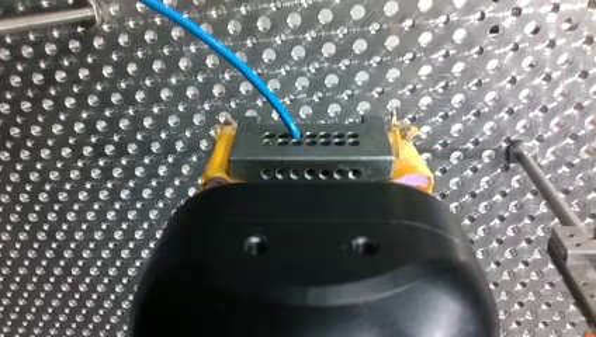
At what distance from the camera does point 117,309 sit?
1.372ft

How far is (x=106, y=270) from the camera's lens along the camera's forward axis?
1.302 ft

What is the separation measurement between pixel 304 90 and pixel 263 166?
0.583ft

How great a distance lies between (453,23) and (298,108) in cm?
11.1

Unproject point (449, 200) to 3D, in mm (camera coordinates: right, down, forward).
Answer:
(110, 20, 306)

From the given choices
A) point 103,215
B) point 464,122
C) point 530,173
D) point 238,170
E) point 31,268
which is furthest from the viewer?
point 31,268

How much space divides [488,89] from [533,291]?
16.9cm

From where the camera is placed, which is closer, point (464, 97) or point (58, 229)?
point (464, 97)

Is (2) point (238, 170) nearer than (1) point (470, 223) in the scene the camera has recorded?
Yes

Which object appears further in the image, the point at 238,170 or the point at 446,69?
the point at 446,69

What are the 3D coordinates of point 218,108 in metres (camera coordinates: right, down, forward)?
(-0.057, -0.046, 0.305)

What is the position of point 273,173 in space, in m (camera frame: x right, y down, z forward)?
(-0.007, 0.000, 0.121)

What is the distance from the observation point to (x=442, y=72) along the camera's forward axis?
0.878ft

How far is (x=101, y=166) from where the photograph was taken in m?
0.344

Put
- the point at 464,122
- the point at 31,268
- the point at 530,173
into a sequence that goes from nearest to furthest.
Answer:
the point at 530,173
the point at 464,122
the point at 31,268

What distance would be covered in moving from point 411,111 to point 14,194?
1.131 feet

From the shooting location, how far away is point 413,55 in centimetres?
26.7

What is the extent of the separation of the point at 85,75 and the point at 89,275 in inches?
7.79

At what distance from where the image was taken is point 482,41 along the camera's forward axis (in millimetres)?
256

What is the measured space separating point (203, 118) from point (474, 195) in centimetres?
20.5

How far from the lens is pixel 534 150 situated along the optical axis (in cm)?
28.0

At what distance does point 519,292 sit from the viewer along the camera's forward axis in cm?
33.1

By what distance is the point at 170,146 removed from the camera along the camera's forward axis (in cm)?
32.5
